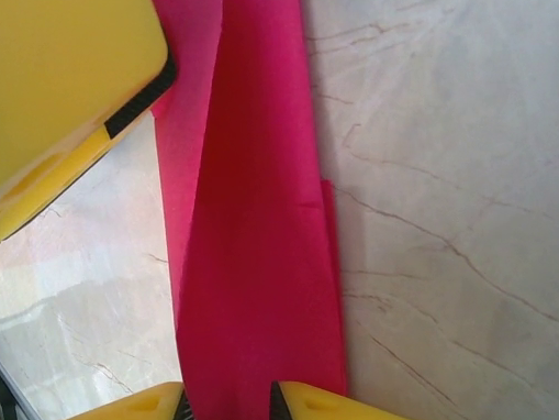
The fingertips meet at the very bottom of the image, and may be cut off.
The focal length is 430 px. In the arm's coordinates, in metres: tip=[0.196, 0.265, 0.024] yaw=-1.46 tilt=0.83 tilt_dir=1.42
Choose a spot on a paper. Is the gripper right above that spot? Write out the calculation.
Paper: pixel (255, 285)
Where the gripper would land: (259, 386)
Gap right in the picture ~ -0.003 m
Gap up in the picture ~ 0.024 m
Picture right, in the arm's axes = (cos(yaw), sin(yaw)) = (cos(-1.46), sin(-1.46)) = (0.111, -0.994)
Picture up, in the arm's axes = (-sin(yaw), cos(yaw)) = (0.994, 0.111)
Move = gap right * picture right + gap up * picture up = -0.003 * (0.111, -0.994) + 0.024 * (0.994, 0.111) = (0.024, 0.006) m
Target = tip + move = (0.196, 0.265) + (0.024, 0.006) = (0.220, 0.271) m
Length of the move = sqrt(0.024**2 + 0.006**2) = 0.025 m
Lined up (within 0.02 m)? 0.025 >= 0.02, so no
